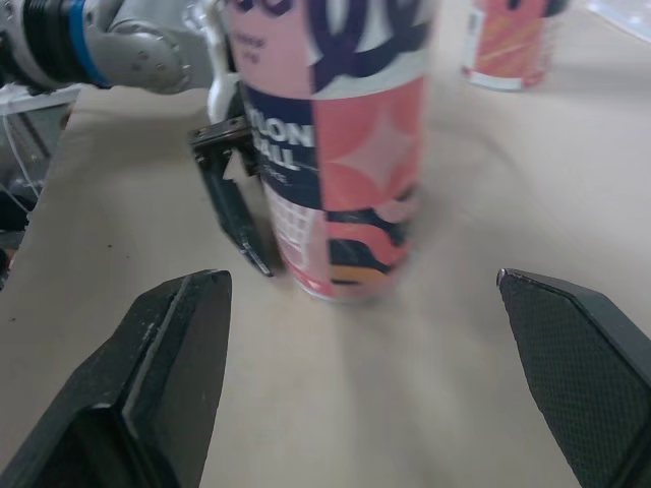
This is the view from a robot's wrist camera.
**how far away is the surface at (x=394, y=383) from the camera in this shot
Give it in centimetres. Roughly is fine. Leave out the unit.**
15

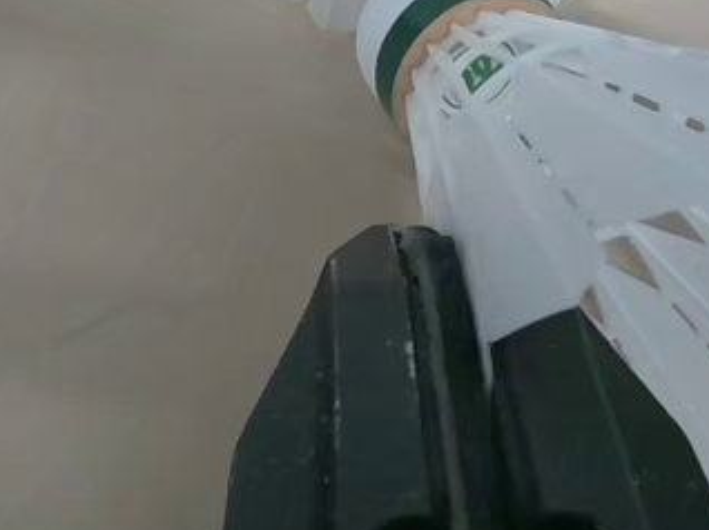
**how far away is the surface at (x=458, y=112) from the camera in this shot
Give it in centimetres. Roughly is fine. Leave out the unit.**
10

